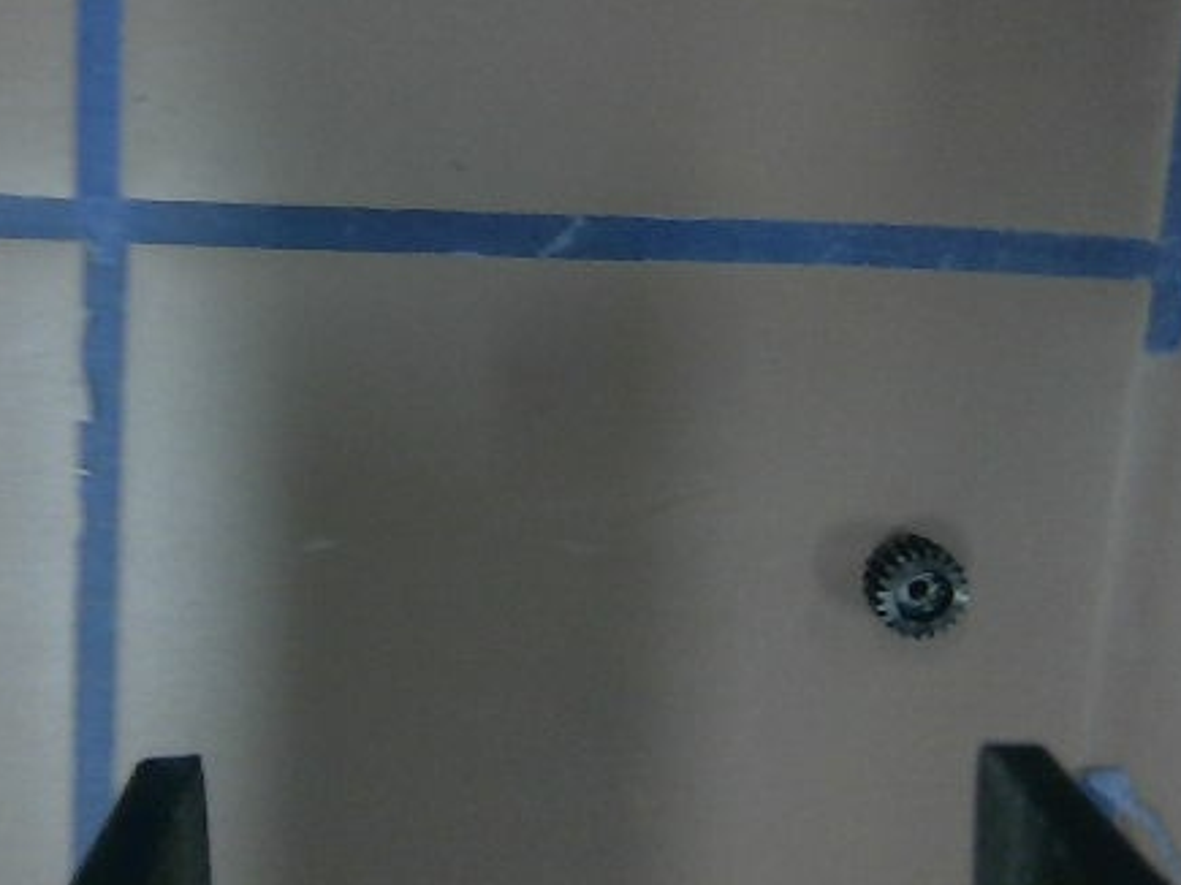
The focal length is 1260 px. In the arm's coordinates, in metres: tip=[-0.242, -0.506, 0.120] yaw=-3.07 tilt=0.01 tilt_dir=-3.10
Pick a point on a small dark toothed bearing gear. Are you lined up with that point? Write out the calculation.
Small dark toothed bearing gear: at (916, 582)
Where the gripper would land: (534, 508)
Gap right in the image ≈ 0.089 m
Gap up in the image ≈ -0.019 m
Image right, in the arm's axes = (cos(yaw), sin(yaw)) = (cos(-3.07), sin(-3.07)) = (-0.997, -0.072)
Image up, in the arm's axes = (-sin(yaw), cos(yaw)) = (0.072, -0.997)
Move = gap right × image right + gap up × image up = 0.089 × (-0.997, -0.072) + (-0.019) × (0.072, -0.997) = (-0.090, 0.013) m
Target = tip + move = (-0.242, -0.506) + (-0.090, 0.013) = (-0.332, -0.493) m
Distance to move = √((-0.090)² + 0.013²) = 0.091 m
Lined up (within 0.02 m)? 0.091 ≥ 0.02, so no
